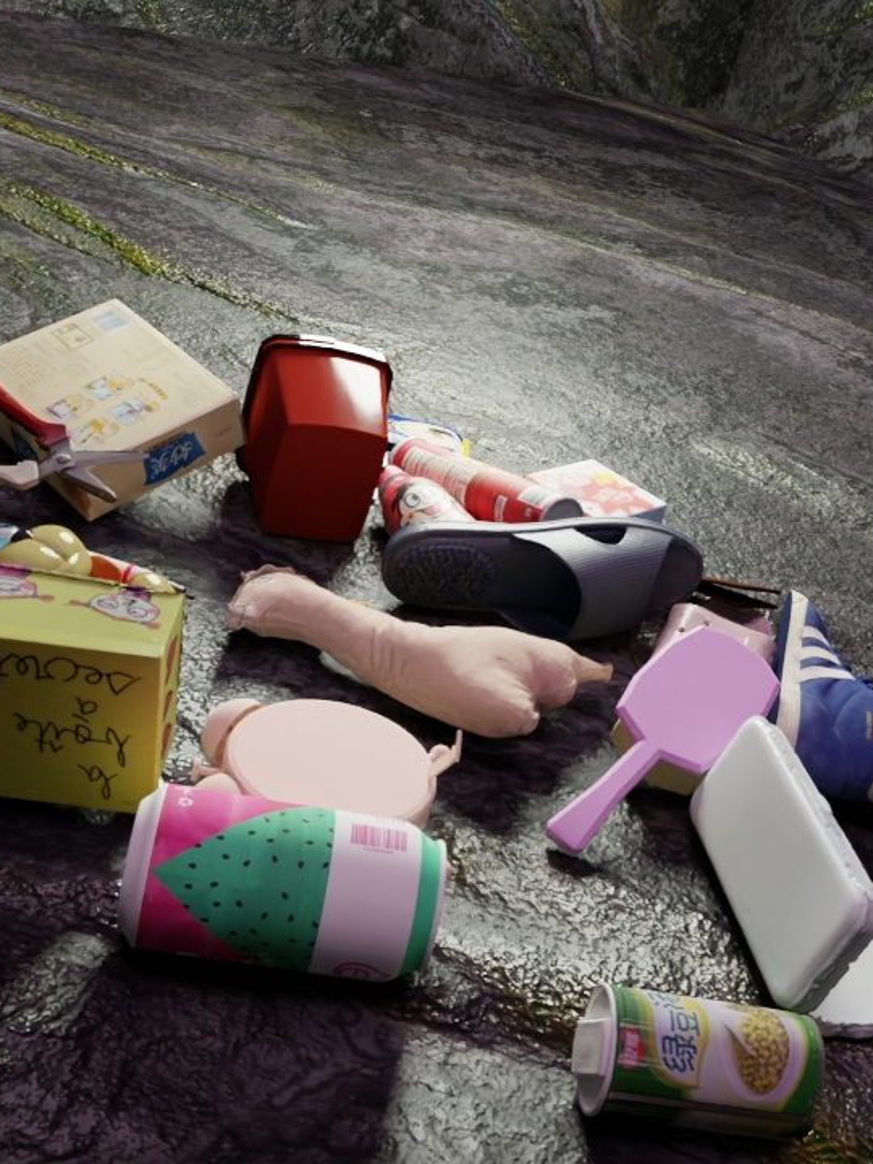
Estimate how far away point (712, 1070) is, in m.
0.754
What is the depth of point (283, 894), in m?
0.765
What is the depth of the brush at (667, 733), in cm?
104.0
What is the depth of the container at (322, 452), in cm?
128.3
